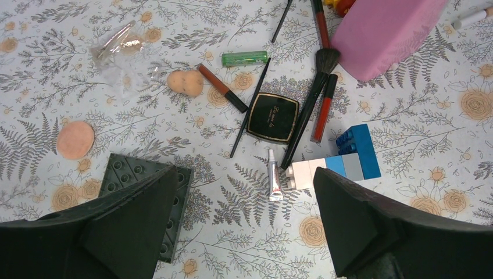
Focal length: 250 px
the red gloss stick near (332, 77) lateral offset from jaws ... Right 4.9 inches.
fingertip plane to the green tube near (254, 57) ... 10.1 inches.
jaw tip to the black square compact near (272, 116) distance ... 8.3 inches.
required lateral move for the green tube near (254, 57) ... Right.
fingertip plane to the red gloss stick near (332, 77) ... 8.8 inches.
